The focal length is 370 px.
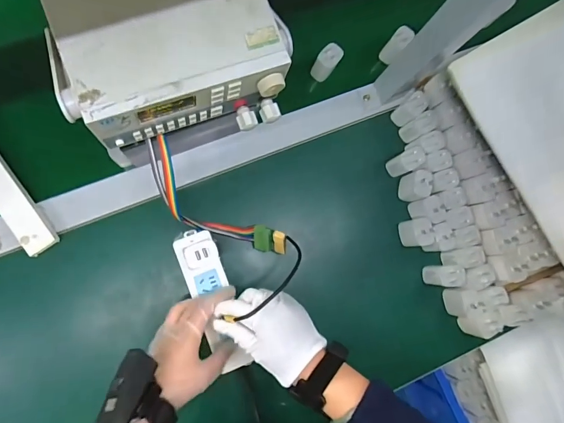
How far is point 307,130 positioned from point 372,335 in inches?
12.95

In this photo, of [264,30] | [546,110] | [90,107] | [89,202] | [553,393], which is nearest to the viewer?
[90,107]

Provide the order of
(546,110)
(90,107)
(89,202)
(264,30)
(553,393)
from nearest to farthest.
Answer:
1. (90,107)
2. (264,30)
3. (89,202)
4. (546,110)
5. (553,393)

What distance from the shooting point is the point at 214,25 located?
0.379 m

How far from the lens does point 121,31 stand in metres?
0.362

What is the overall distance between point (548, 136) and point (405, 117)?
0.715 feet

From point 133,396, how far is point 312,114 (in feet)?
1.539

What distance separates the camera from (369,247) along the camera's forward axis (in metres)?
0.593

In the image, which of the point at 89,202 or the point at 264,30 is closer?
the point at 264,30

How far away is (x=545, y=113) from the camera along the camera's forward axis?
60.1 cm

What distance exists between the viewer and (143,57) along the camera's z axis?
1.184 ft

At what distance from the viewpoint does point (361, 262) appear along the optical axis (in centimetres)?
58.7

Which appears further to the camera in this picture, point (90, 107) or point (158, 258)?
point (158, 258)

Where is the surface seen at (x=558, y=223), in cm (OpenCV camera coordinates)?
(43.1, 1.8, 61.0)

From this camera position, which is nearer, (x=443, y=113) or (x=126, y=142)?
(x=126, y=142)

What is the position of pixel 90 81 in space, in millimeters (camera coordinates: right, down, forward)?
(-183, -124, 347)

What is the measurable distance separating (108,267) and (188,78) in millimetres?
317

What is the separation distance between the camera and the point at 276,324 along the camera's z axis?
41.3 centimetres

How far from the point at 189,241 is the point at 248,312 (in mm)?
149

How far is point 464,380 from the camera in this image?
722 mm

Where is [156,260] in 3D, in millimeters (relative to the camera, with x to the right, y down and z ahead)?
(-183, 71, 537)

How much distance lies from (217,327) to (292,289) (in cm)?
15.6

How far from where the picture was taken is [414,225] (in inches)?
22.05
